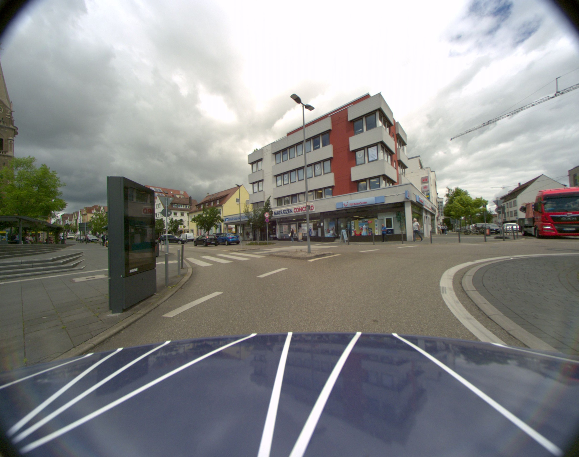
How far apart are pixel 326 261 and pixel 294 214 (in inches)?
659

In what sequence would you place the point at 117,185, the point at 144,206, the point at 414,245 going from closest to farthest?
1. the point at 117,185
2. the point at 414,245
3. the point at 144,206

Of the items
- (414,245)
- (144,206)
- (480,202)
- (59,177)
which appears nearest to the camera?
(414,245)

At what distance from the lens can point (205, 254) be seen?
15.5 metres

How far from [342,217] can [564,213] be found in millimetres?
15791

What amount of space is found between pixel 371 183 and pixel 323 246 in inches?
401

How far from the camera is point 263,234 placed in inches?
1418

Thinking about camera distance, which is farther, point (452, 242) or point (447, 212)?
point (447, 212)

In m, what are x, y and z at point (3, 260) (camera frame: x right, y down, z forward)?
(-13.17, 1.38, 9.34)

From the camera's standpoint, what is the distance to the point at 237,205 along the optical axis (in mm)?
47870

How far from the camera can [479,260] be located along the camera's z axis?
27.6ft

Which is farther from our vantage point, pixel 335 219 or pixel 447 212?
pixel 447 212

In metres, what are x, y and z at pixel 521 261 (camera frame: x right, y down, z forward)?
(8.68, 1.17, 7.66)

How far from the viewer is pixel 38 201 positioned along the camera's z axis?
41.1m

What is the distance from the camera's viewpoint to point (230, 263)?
1065cm

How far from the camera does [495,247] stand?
1176 centimetres

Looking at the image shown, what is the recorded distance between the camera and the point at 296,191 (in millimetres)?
29162

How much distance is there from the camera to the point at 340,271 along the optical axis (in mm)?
7454

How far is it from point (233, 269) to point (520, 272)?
9800 mm

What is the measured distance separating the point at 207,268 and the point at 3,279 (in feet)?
22.4

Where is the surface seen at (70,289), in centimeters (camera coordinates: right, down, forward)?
(-675, 181, 624)

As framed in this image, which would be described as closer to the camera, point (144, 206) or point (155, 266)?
point (155, 266)

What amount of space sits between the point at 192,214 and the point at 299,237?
40951mm
